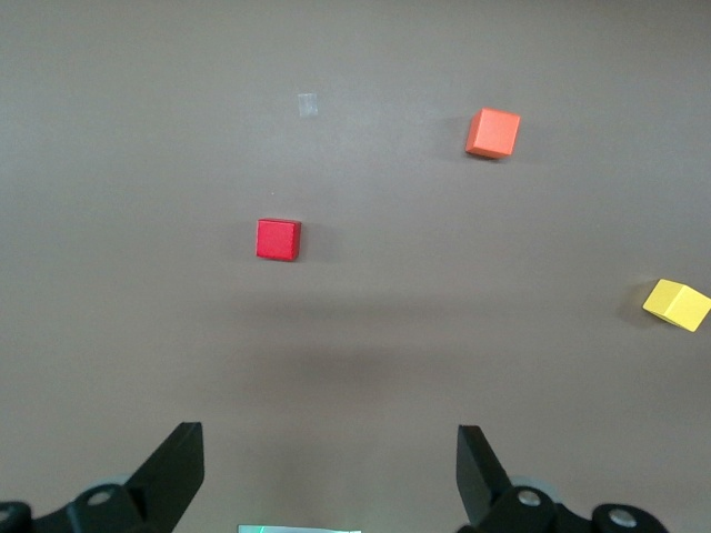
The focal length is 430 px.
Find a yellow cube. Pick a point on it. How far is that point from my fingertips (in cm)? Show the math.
Where the fingertips would meet: at (331, 434), depth: about 16.4 cm
Yellow cube: at (674, 302), depth: about 57.4 cm
Ahead = object depth - fingertip depth = 57.4 - 16.4 = 41.0 cm
Right of the fingertips: about 43.5 cm
Down from the fingertips: about -2.0 cm
Straight-line distance = sqrt(ahead^2 + right^2 + down^2) = sqrt(41.0^2 + 43.5^2 + (-2.0)^2) = 59.8 cm
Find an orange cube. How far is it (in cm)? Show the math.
Position in the image: (494, 128)
Edge pixels: (470, 128), (516, 138)
Span in the image = sqrt((516 - 470)^2 + (138 - 128)^2) = 47 px
Physical span: about 5.8 cm
Distance from the camera = focal length * physical span / span in the image = 430 * 5.8 / 47 = 53.1 cm
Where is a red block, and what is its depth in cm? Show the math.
Position in the image: (278, 235)
Edge pixels: (257, 238), (299, 241)
Span in the image = sqrt((299 - 257)^2 + (241 - 238)^2) = 42 px
Physical span: about 5.4 cm
Distance from the camera = focal length * physical span / span in the image = 430 * 5.4 / 42 = 55.3 cm
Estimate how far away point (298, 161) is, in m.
0.588
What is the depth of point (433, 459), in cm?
66.3
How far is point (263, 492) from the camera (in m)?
0.675
